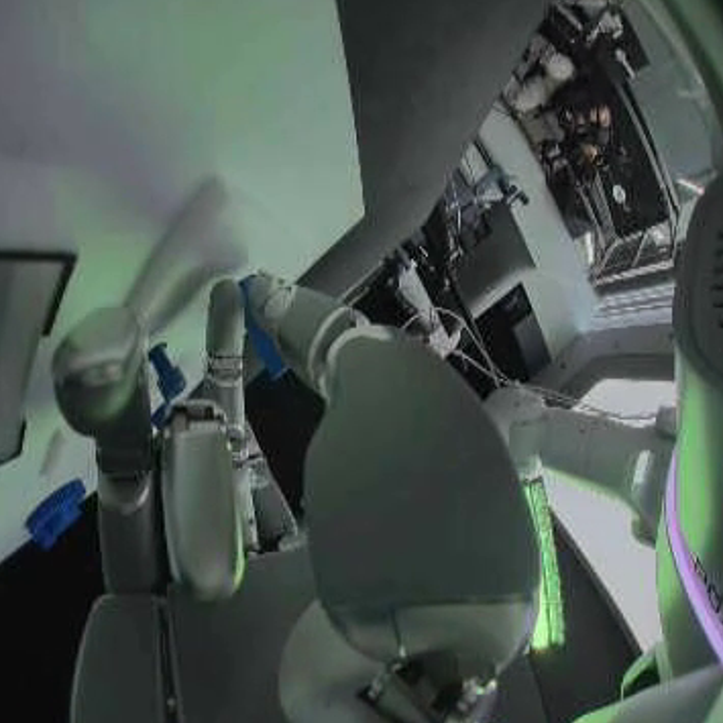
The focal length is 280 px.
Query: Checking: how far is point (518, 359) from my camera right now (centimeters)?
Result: 282.9 cm
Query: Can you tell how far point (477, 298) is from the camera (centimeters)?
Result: 142.3 cm
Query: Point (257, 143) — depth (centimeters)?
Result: 7.0 cm
